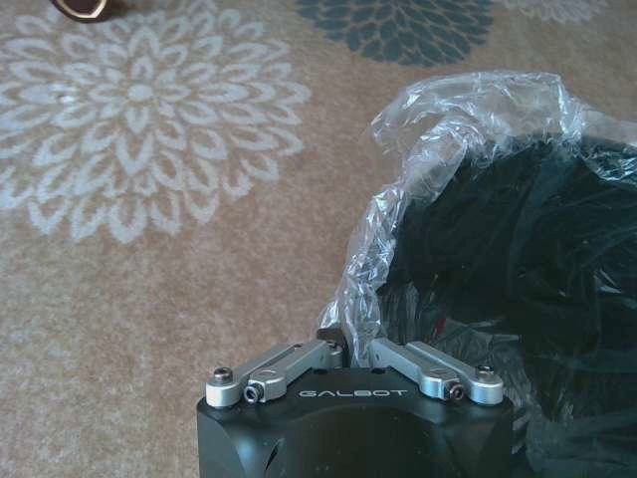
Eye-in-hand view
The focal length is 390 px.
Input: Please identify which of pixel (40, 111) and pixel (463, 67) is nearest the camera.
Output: pixel (40, 111)
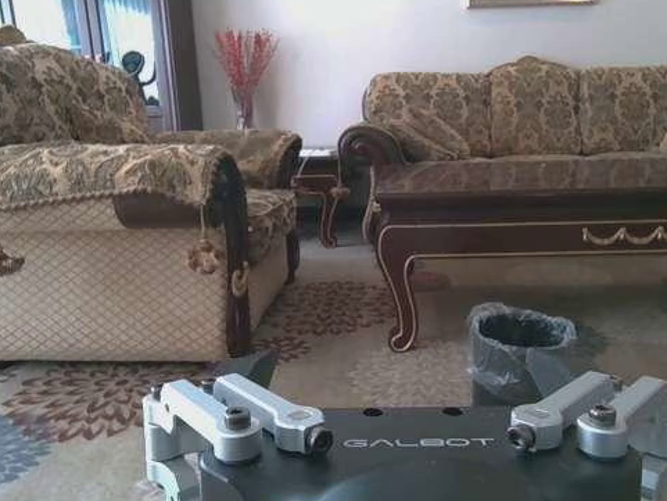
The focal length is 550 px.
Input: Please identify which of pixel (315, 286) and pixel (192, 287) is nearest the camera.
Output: pixel (192, 287)
